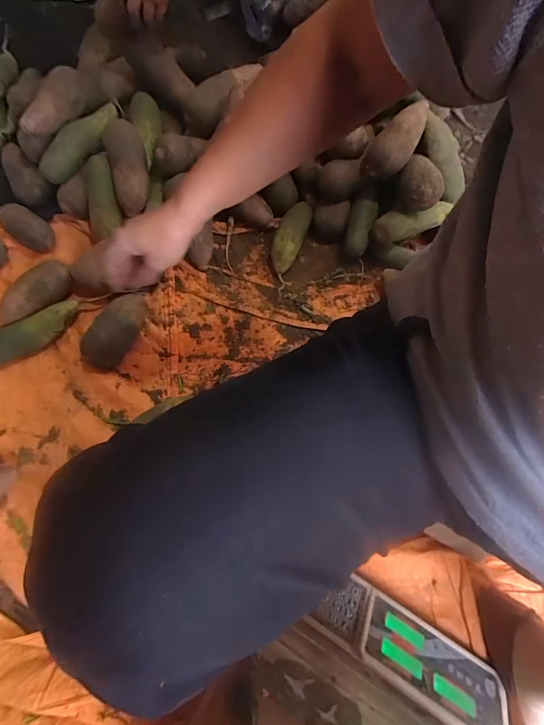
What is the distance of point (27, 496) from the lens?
1.923ft

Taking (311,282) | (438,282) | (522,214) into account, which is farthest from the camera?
(311,282)

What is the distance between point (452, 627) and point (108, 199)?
87.6cm

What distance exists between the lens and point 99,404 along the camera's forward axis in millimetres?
646

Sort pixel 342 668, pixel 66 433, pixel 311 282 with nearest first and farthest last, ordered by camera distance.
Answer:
1. pixel 342 668
2. pixel 66 433
3. pixel 311 282

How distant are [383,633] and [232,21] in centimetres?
138.9

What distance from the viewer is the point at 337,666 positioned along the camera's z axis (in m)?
0.469

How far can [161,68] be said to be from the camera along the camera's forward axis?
0.737m

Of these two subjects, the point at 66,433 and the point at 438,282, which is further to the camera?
the point at 66,433

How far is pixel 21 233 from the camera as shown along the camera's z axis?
68.8 centimetres

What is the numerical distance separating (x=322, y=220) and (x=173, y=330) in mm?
356

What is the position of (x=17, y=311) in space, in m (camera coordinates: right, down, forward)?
(-0.423, -0.086, 0.638)

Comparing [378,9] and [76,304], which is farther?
[76,304]

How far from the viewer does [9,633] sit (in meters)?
0.521

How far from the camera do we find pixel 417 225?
724mm

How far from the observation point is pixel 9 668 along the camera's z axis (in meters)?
0.511

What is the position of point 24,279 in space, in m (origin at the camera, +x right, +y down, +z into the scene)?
(-0.420, -0.142, 0.650)

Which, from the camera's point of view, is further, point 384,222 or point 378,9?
point 384,222

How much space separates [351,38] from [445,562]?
0.635 metres

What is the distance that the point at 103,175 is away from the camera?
69.4 cm

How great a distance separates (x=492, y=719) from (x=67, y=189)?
3.272 ft

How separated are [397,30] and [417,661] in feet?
2.077

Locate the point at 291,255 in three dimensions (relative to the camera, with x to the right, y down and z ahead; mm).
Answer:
(37, -202, 733)
